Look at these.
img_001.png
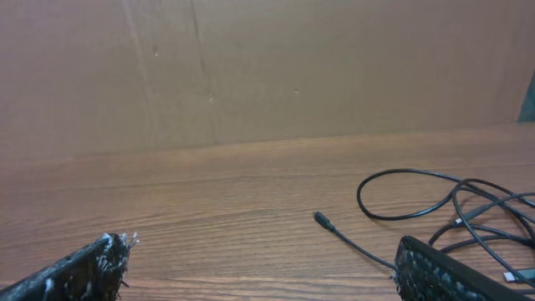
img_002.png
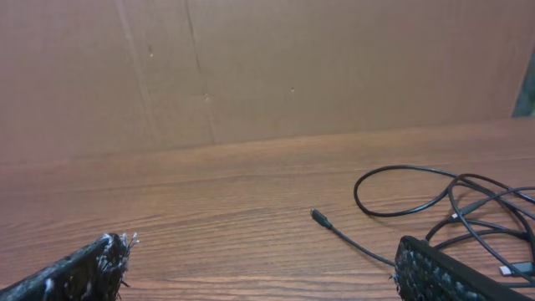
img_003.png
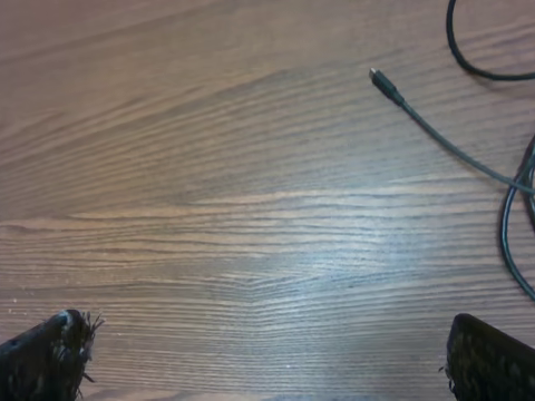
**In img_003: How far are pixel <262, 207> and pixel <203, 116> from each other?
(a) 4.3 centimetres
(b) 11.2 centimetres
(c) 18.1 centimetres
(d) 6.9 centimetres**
b

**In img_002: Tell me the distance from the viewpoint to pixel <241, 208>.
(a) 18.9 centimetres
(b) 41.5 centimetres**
b

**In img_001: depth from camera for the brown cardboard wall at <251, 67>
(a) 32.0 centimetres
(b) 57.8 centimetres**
b

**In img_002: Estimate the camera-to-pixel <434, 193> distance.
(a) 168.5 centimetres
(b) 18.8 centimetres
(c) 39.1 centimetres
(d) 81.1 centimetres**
c

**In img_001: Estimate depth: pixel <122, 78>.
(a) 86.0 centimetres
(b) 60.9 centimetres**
b

